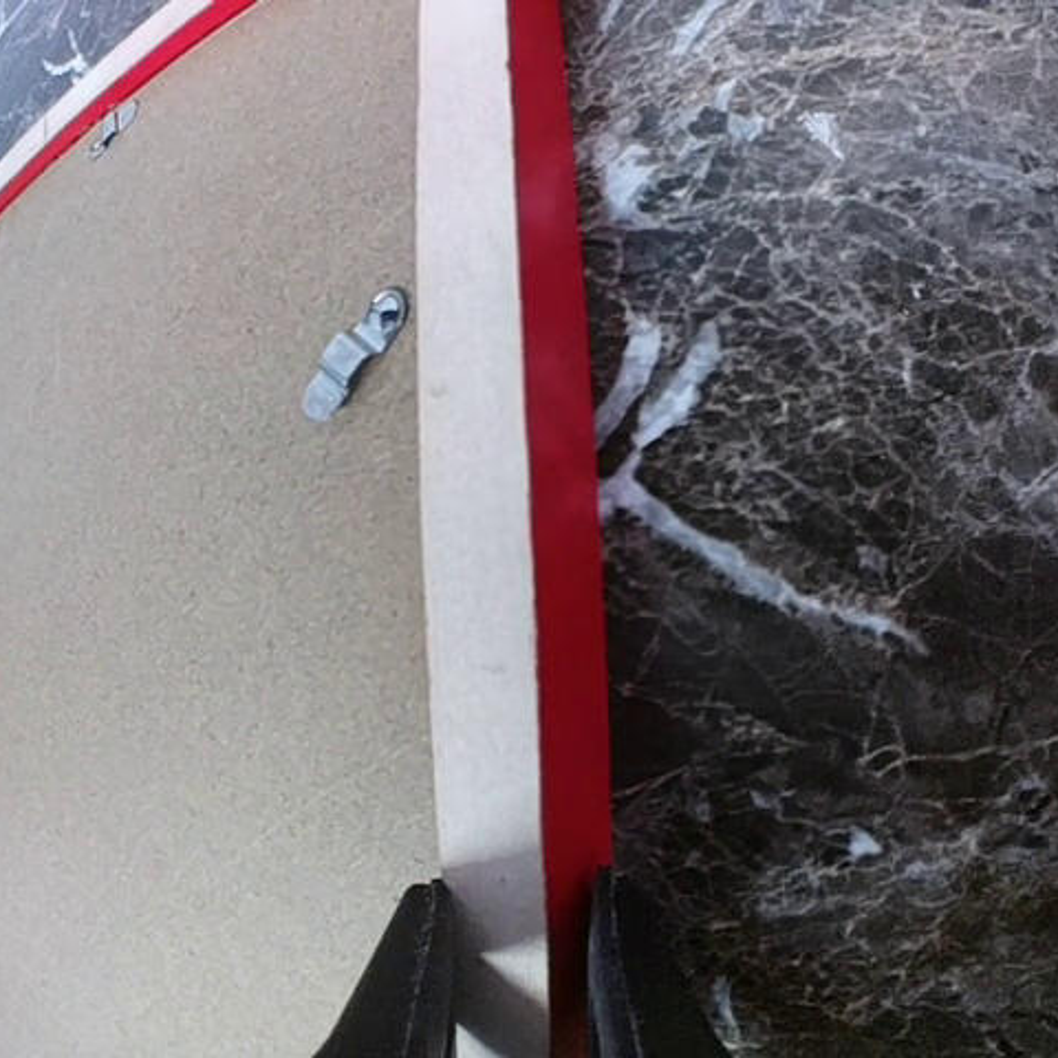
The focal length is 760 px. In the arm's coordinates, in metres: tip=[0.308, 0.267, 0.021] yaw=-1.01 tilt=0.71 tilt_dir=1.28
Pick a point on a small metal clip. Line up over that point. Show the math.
Small metal clip: pixel (124, 115)
Spot straight below the gripper: (521, 913)
Error right in the image ≈ -0.126 m
Error up in the image ≈ 0.171 m
Image right, in the arm's axes = (cos(yaw), sin(yaw)) = (cos(-1.01), sin(-1.01)) = (0.532, -0.847)
Image up, in the arm's axes = (-sin(yaw), cos(yaw)) = (0.847, 0.532)
Move = error right × image right + error up × image up = -0.126 × (0.532, -0.847) + 0.171 × (0.847, 0.532) = (0.078, 0.198) m
New position = tip + move = (0.308, 0.267) + (0.078, 0.198) = (0.386, 0.465) m
Length of the move = √(0.078² + 0.198²) = 0.213 m
Lined up to begin with (within 0.02 m)? 0.213 ≥ 0.02, so no
